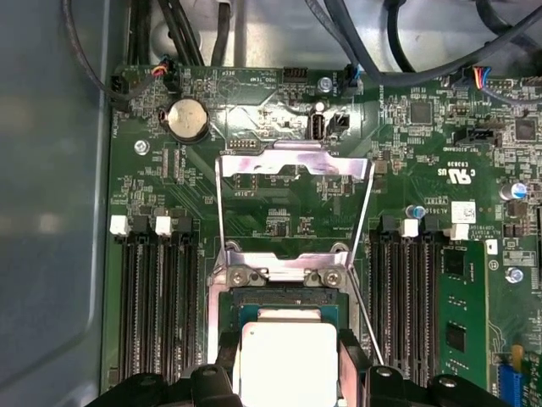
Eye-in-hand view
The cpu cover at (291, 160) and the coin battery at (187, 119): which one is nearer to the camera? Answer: The cpu cover.
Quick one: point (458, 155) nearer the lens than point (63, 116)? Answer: No.
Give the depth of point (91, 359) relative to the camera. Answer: 0.159 m.
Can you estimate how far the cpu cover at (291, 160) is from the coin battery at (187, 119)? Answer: 0.069 m.
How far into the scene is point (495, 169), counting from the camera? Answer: 0.178 m.
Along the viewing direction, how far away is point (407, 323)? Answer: 0.167 m.
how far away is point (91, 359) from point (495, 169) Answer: 0.227 m.
